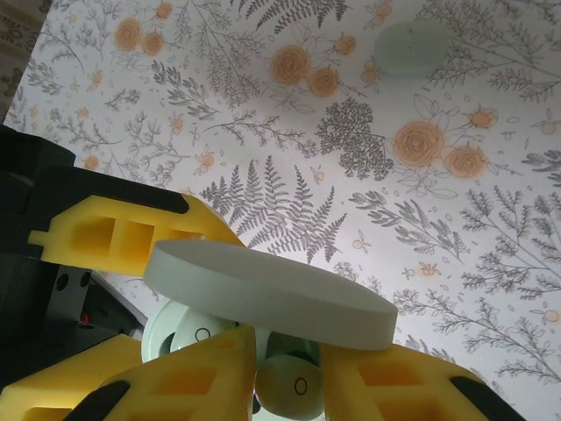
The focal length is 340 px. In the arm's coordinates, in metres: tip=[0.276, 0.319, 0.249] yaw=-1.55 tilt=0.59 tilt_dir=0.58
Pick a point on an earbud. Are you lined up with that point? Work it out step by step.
Earbud: at (197, 326)
Going straight down, the gripper lands at: (287, 340)
Gap right in the picture ≈ -0.021 m
Gap up in the picture ≈ 0.005 m
Picture right, in the arm's axes = (cos(yaw), sin(yaw)) = (cos(-1.55), sin(-1.55)) = (0.021, -1.000)
Picture up, in the arm's axes = (-sin(yaw), cos(yaw)) = (1.000, 0.021)
Move = gap right × picture right + gap up × picture up = -0.021 × (0.021, -1.000) + 0.005 × (1.000, 0.021) = (0.005, 0.021) m
New position = tip + move = (0.276, 0.319) + (0.005, 0.021) = (0.281, 0.340) m
Distance to move = √(0.005² + 0.021²) = 0.022 m
Lined up (within 0.02 m)? 0.022 ≥ 0.02, so no
